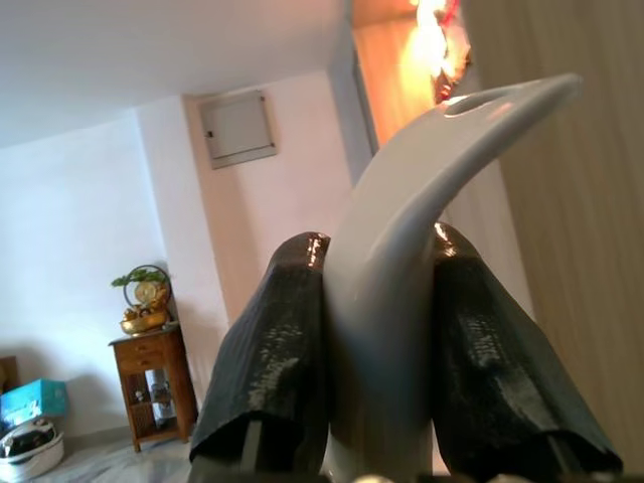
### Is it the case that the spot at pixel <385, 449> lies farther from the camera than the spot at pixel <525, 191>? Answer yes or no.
No.

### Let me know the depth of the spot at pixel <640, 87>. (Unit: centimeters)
70.3 centimeters.

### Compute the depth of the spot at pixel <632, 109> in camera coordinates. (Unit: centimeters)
70.2 centimeters.

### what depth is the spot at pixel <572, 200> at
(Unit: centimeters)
69.1 centimeters.

